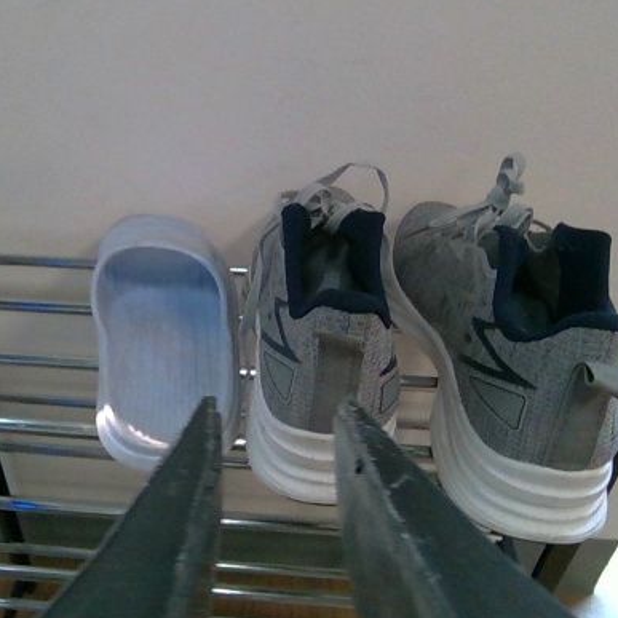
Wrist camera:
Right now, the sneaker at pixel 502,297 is 243 mm from the gripper tips.
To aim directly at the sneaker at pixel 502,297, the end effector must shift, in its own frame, down.
